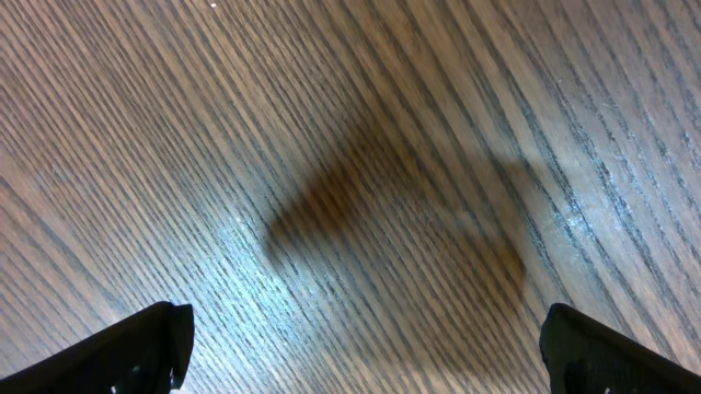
**Does point (521,231) appear closer to the camera than point (90,229) in this picture? Return a boolean.**
True

**what depth is point (594,221) at
Report lengths in inches.**
4.0 inches

**In this picture, how far from the camera is point (299,223)? Report lengths in inches.**
4.6 inches

**How far does the camera sit from point (598,232)? Report lengths in inches.**
4.0 inches

**How far is point (460,141) from where the picture was taken? Report lengths in inches.**
4.1 inches

**How far off is point (446,339) from whoever took this picture? Report lengths in inches.**
4.7 inches

**Distance of point (446,339) relative to point (460,141)? Report lengths in inches.**
2.6 inches

